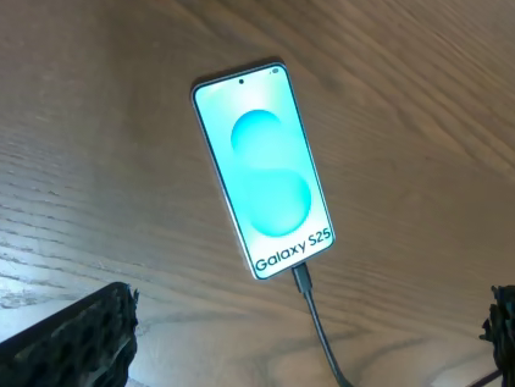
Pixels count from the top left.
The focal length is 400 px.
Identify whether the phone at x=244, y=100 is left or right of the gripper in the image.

I'm going with left.

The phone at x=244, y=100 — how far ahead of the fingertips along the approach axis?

About 7.4 inches, forward only.

